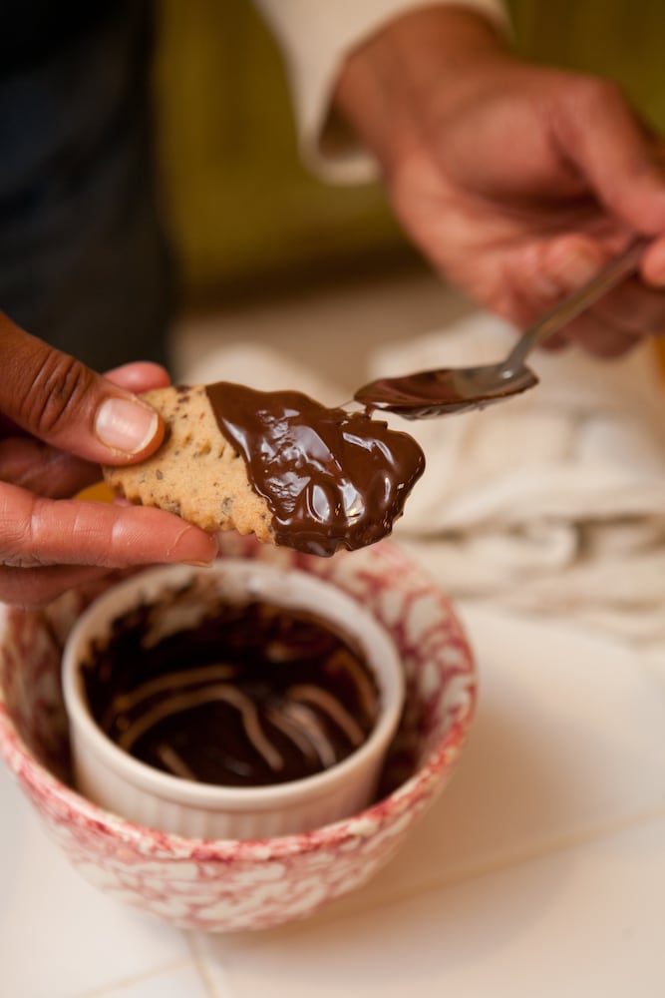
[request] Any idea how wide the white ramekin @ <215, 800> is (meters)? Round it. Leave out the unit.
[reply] 0.08
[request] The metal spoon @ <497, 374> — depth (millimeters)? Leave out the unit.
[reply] 406
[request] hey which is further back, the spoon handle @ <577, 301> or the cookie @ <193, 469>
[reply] spoon handle
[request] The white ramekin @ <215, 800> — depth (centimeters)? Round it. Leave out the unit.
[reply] 35
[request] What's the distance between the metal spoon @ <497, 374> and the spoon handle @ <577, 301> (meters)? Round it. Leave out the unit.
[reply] 0.04
